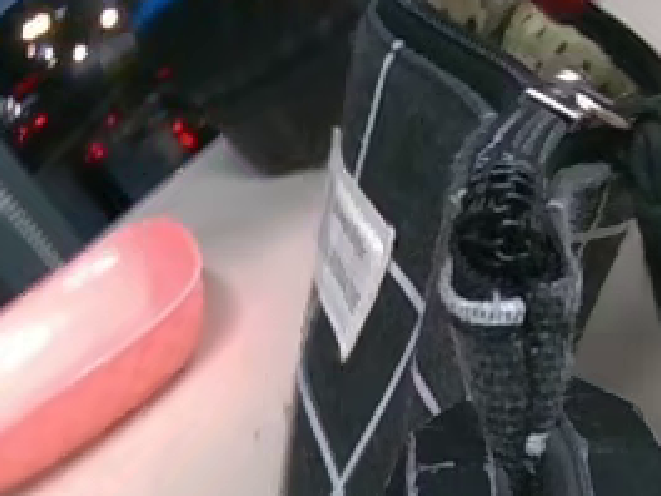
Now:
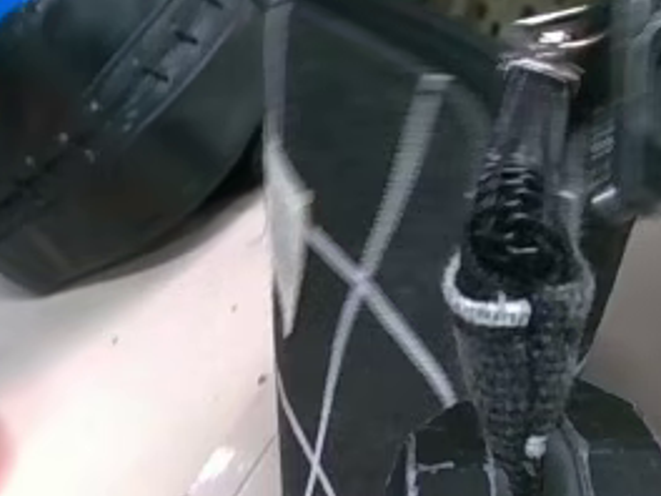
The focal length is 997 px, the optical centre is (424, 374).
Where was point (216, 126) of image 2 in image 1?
hidden
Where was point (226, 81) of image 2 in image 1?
out of view
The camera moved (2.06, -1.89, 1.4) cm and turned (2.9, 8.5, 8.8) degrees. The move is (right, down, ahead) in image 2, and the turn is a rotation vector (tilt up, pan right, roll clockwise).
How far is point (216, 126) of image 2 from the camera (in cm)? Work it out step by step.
In image 1: hidden, so can't triangulate
Depth by eye ≈ 41.8 cm
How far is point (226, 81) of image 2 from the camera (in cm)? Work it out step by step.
In image 1: out of view, so can't triangulate
Depth by eye ≈ 41.6 cm
